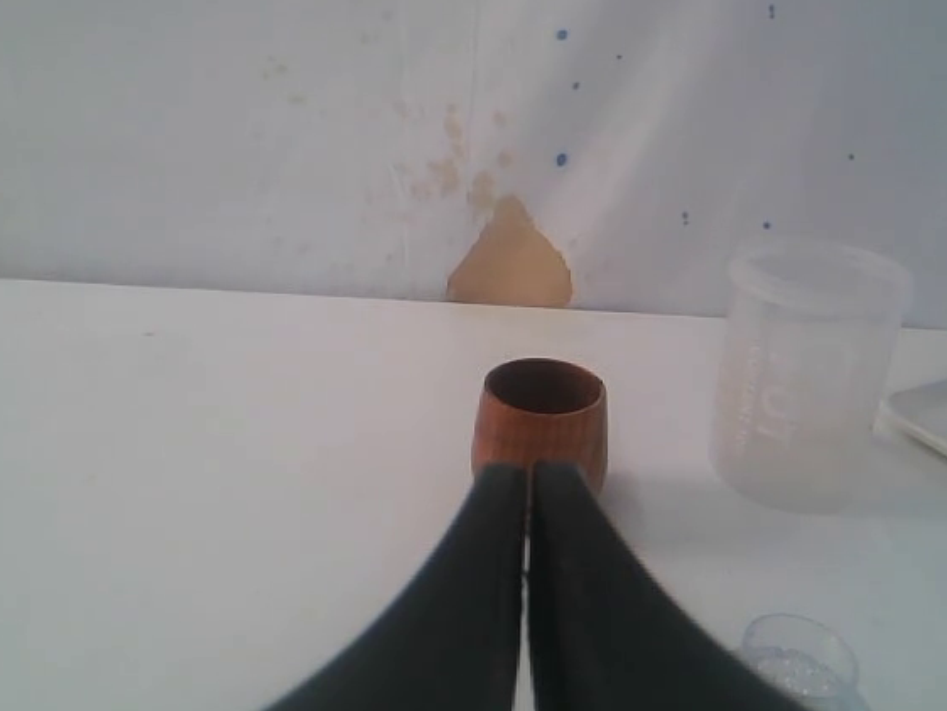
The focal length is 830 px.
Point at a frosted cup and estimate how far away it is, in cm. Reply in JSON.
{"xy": [814, 316], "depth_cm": 44.3}
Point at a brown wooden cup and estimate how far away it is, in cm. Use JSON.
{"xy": [537, 426], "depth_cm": 41.8}
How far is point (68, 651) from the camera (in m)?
0.35
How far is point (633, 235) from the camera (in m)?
0.74
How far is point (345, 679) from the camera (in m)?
0.07
